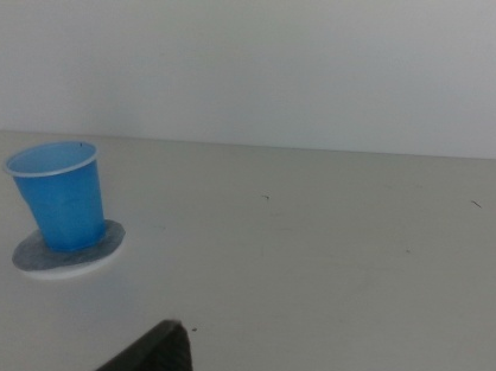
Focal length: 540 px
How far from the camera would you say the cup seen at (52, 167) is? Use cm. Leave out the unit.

43.4

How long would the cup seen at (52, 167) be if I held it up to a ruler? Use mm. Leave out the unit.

88

